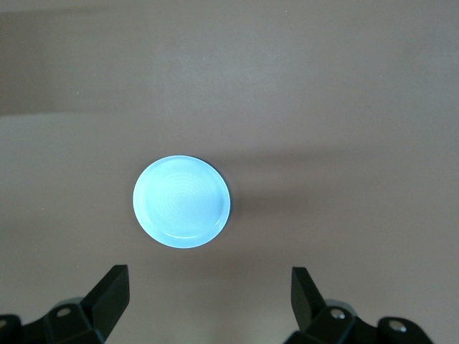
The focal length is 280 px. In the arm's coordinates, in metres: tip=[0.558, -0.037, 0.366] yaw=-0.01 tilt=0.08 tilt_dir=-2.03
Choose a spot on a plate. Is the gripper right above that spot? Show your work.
Plate: pixel (181, 197)
Where the gripper would land: (230, 168)
Gap right in the image ≈ -0.095 m
Gap up in the image ≈ -0.057 m
Image right, in the arm's axes = (cos(yaw), sin(yaw)) = (cos(-0.01), sin(-0.01)) = (1.000, -0.010)
Image up, in the arm's axes = (-sin(yaw), cos(yaw)) = (0.010, 1.000)
Move = gap right · image right + gap up · image up = -0.095 · (1.000, -0.010) + (-0.057) · (0.010, 1.000) = (-0.096, -0.056) m
New position = tip + move = (0.558, -0.037) + (-0.096, -0.056) = (0.462, -0.093) m
Distance to move = √((-0.096)² + (-0.056)²) = 0.111 m
Lined up (within 0.02 m)? 0.111 ≥ 0.02, so no
